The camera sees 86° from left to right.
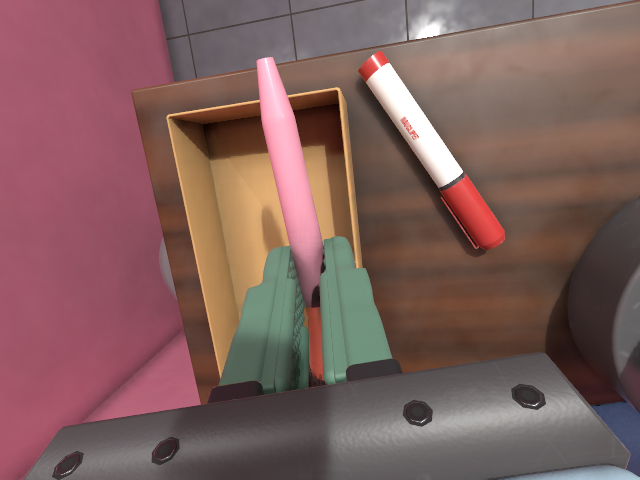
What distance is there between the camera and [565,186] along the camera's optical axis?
211 millimetres

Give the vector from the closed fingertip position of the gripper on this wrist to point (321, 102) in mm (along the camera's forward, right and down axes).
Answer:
(54, 4, -96)

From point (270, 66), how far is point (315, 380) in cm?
13.3

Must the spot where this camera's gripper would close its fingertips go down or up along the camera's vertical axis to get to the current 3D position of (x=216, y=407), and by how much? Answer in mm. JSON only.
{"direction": "down", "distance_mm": 19}

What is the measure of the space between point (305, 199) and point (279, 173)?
14 mm

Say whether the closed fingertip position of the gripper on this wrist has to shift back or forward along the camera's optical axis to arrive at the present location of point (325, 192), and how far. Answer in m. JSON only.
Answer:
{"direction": "forward", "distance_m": 0.080}

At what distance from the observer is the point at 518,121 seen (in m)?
0.207

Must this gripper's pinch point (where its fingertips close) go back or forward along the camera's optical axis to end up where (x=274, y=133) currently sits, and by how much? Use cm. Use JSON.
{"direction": "back", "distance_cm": 3.0}

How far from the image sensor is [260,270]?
253mm

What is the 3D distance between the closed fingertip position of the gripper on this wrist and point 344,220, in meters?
0.088

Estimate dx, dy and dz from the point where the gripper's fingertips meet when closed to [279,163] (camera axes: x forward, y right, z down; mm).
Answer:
(-27, -12, -41)

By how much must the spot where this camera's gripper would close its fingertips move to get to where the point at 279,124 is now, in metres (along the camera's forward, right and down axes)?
(-0.032, -0.011, -0.054)

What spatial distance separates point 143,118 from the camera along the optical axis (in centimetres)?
24.1

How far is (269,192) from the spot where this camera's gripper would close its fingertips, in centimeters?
10.2

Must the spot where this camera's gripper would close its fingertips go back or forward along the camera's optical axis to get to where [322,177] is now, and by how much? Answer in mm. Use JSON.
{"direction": "forward", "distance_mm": 78}

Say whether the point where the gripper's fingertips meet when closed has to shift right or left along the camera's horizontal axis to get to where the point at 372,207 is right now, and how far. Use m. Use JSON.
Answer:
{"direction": "right", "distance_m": 0.038}

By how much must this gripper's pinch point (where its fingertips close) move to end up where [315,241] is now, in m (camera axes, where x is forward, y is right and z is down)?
(-0.016, 0.001, -0.012)

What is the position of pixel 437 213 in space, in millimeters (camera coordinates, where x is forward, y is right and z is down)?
(226, 78, -18)

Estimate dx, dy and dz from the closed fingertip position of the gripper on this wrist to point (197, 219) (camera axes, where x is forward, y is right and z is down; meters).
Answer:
(0.063, -0.074, -0.026)
